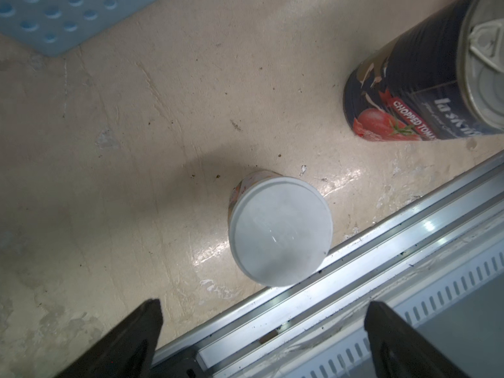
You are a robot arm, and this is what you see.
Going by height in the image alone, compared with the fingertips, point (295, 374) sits lower.
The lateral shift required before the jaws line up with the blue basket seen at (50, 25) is 13.3 cm left.
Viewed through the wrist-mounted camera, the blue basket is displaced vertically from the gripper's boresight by 11.2 cm up.
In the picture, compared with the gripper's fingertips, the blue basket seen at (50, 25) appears higher.
